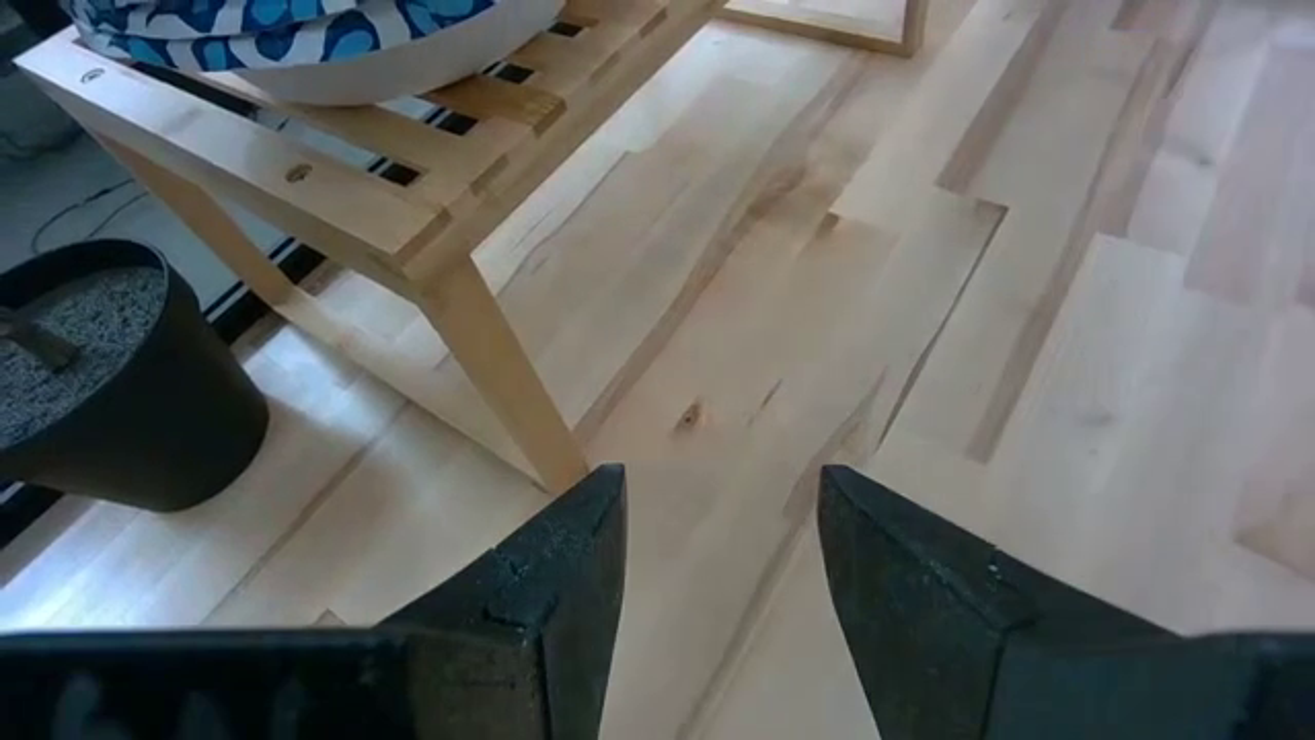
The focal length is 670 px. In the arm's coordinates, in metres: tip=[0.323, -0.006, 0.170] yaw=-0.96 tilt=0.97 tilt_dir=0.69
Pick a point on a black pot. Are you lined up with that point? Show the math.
Black pot: pixel (148, 449)
Where the gripper would land, going straight down: (745, 696)
Offset right in the image ~ -0.259 m
Offset up in the image ~ 0.099 m
Image right, in the arm's axes = (cos(yaw), sin(yaw)) = (cos(-0.96), sin(-0.96)) = (0.574, -0.819)
Image up, in the arm's axes = (-sin(yaw), cos(yaw)) = (0.819, 0.574)
Move = offset right * image right + offset up * image up = -0.259 * (0.574, -0.819) + 0.099 * (0.819, 0.574) = (-0.068, 0.269) m
Target = tip + move = (0.323, -0.006) + (-0.068, 0.269) = (0.255, 0.263) m
Length of the move = sqrt((-0.068)**2 + 0.269**2) = 0.277 m
Lined up (within 0.02 m)? 0.277 >= 0.02, so no
